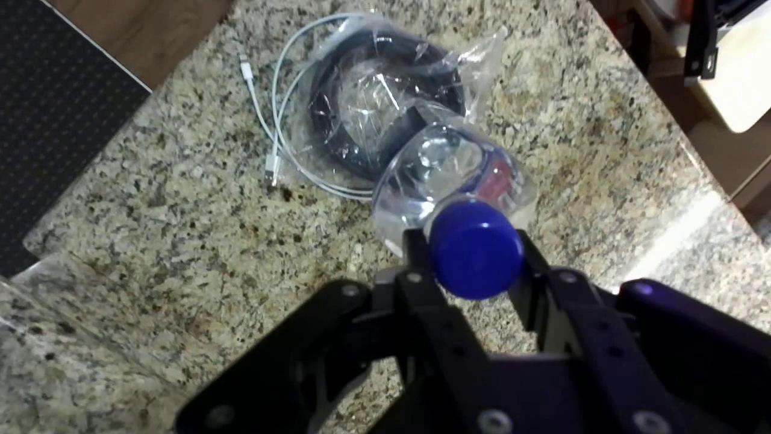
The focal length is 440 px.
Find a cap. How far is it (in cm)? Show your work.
Location: (474, 243)
Endpoints: (466, 200), (487, 297)
Span in pixels = sqrt((487 - 466)**2 + (297 - 200)**2) = 99 px
Real span ~ 3.4 cm
Distance from the camera = focal length * real span / span in pixels = 440 * 3.4 / 99 = 15.1 cm
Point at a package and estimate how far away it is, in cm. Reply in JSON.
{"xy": [378, 70], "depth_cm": 37.9}
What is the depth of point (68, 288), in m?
0.340
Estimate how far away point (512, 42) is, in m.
0.401
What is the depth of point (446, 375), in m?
0.081
